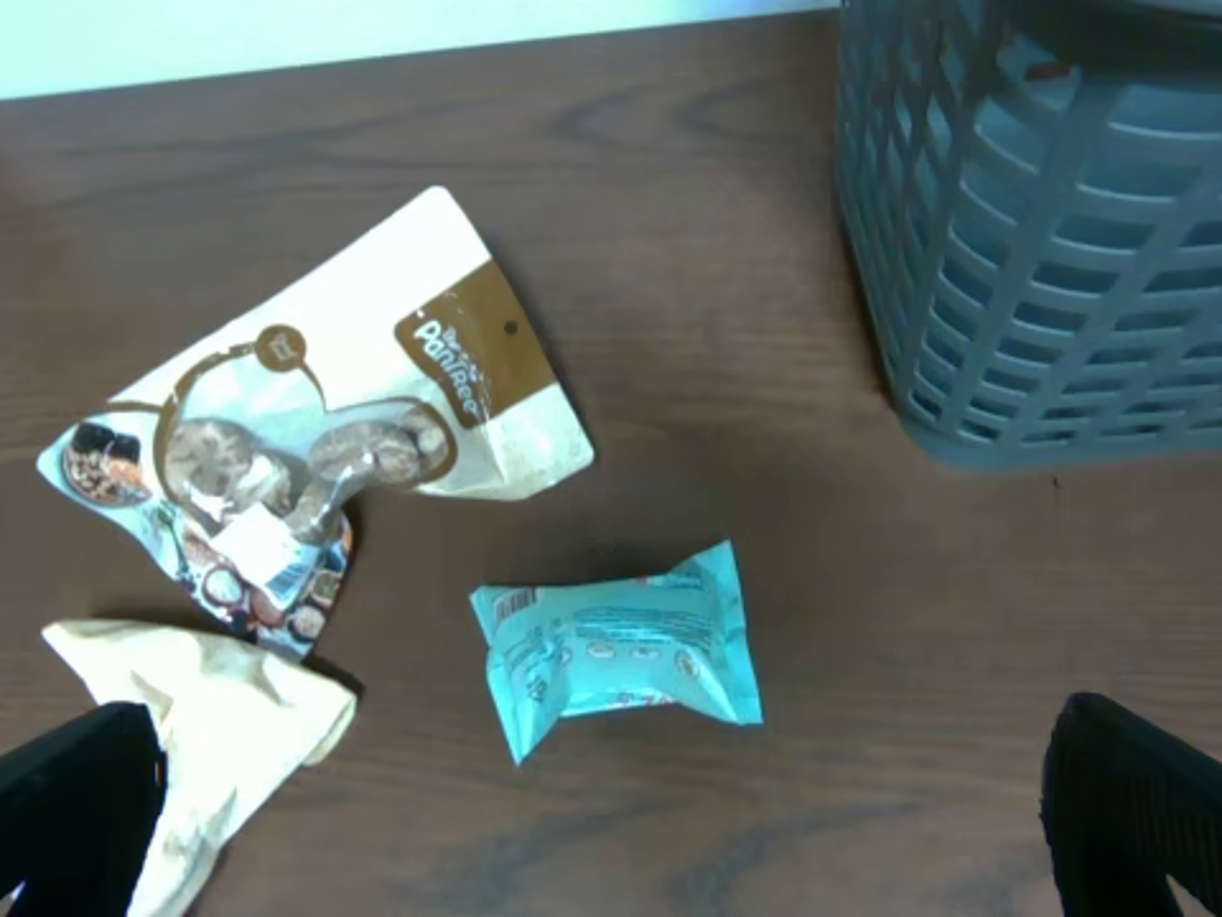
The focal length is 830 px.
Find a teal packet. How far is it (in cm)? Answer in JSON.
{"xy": [622, 645], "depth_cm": 34.5}
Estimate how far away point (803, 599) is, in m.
0.39
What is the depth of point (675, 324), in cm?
47.0
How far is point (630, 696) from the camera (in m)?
0.37
